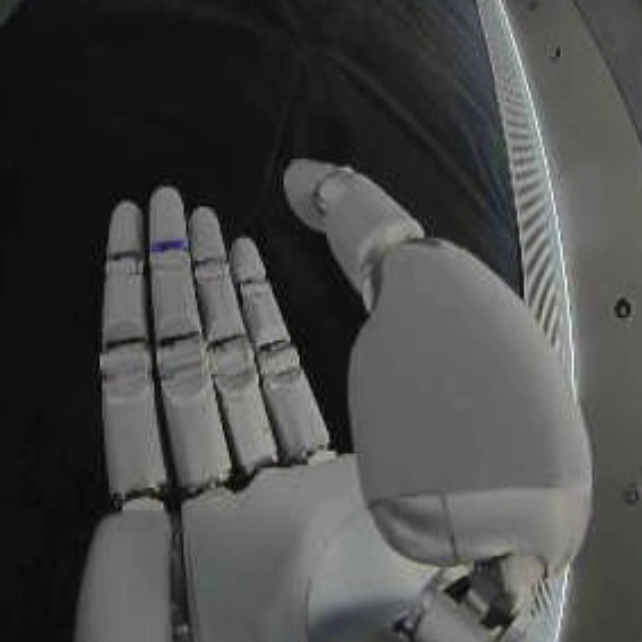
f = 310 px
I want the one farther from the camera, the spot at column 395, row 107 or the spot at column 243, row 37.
the spot at column 395, row 107

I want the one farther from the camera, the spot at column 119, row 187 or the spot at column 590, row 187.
the spot at column 590, row 187

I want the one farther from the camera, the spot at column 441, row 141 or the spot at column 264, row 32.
the spot at column 441, row 141

